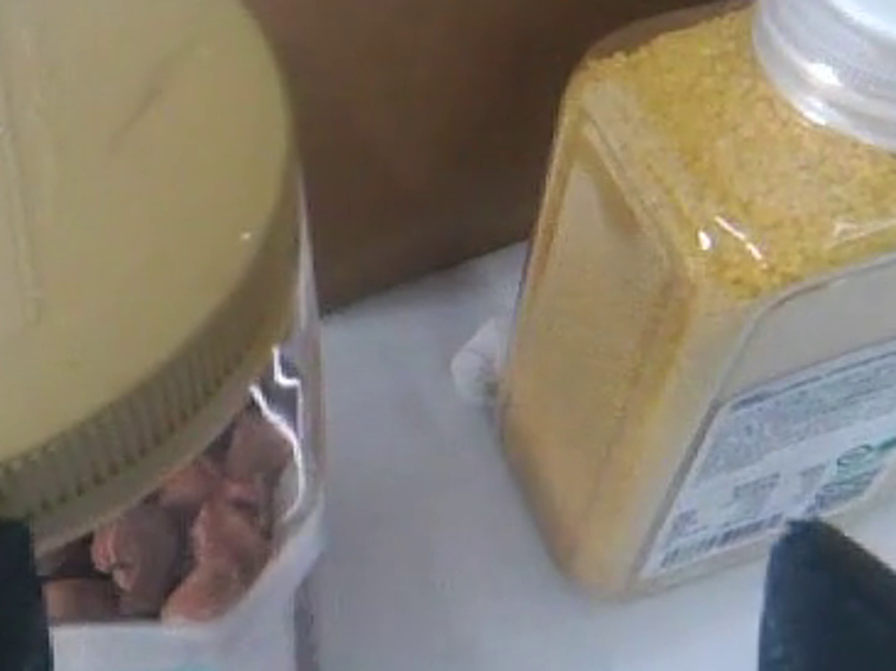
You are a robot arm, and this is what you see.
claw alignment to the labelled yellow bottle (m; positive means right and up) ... (0.061, 0.024)
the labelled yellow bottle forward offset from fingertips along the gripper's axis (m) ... 0.067
